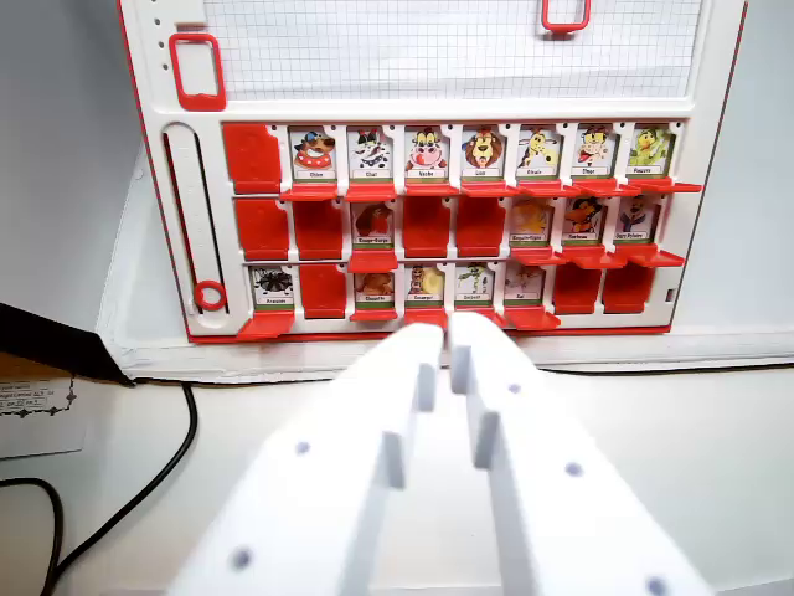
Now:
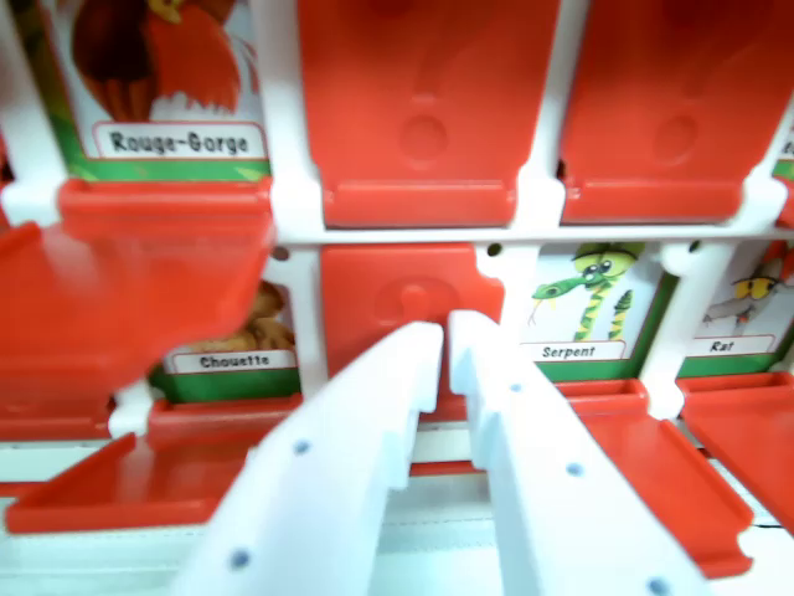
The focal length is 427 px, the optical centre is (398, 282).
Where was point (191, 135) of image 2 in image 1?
[375, 239]
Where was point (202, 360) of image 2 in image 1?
[366, 297]
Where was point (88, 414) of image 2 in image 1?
[340, 308]
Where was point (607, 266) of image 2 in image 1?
[477, 269]
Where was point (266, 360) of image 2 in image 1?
[383, 298]
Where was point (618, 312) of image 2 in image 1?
[484, 284]
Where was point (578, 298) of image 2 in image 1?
[471, 279]
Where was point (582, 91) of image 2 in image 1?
[458, 229]
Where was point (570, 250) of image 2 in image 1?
[466, 265]
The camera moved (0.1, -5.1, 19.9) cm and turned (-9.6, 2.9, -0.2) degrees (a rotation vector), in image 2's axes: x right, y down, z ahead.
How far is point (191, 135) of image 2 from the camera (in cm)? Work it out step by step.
Same point in image 1: (375, 239)
Lens distortion: small
Without the rotation = (375, 239) rotated by (9.6, -2.9, 0.2) degrees = (352, 164)
Shift in x = 352 - 191 = 161 px
Pixels from centre = 352 - 398 = -46 px
Depth = (focal length * move right - pixels from centre * move ahead) / shift = (427 * 0.1 - (-46) * 19.9) / 161 = (42.7 - (-915.4)) / 161 = 958.1 / 161 = 6.0 cm
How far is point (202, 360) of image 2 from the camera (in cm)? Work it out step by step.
Same point in image 1: (366, 297)
Lens distortion: small
Without the rotation = (366, 297) rotated by (9.6, -2.9, 0.2) degrees = (344, 225)
Shift in x = 344 - 202 = 142 px
Pixels from centre = 344 - 398 = -54 px
Depth = (focal length * move right - pixels from centre * move ahead) / shift = (427 * 0.1 - (-54) * 19.9) / 142 = (42.7 - (-1074.6)) / 142 = 1117.3 / 142 = 7.9 cm
